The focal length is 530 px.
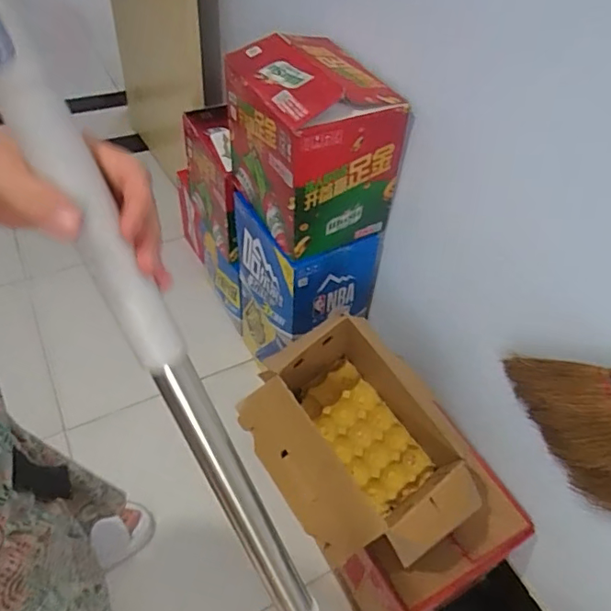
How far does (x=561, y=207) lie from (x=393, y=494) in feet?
1.984

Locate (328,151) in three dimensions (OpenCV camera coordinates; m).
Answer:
(0.039, -0.263, 0.895)

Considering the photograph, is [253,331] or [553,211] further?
[253,331]

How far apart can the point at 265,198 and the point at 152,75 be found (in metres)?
1.029

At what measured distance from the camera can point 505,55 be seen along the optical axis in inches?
25.16

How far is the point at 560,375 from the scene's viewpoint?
30.63 inches

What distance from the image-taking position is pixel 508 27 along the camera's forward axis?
58.1 cm

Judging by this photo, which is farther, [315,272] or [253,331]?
[253,331]

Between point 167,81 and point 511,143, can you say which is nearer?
point 511,143

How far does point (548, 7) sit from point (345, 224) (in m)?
0.567

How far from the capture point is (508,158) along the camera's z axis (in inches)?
34.05

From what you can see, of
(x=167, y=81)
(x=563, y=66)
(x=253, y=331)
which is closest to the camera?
(x=563, y=66)

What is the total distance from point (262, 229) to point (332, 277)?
0.590ft

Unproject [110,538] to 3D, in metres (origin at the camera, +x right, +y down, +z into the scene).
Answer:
(-0.415, 0.496, 1.168)

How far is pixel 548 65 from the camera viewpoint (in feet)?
2.073

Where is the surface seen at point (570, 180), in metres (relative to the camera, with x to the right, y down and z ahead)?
(0.429, -0.203, 0.846)

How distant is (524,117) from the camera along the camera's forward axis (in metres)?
0.756

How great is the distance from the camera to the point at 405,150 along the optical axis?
3.223ft

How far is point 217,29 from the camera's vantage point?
1.403 metres

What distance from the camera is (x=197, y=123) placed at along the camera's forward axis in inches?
52.35

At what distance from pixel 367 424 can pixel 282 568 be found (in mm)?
684

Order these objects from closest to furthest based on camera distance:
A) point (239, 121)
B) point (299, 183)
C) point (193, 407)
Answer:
1. point (193, 407)
2. point (299, 183)
3. point (239, 121)

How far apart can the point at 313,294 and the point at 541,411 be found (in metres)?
0.480
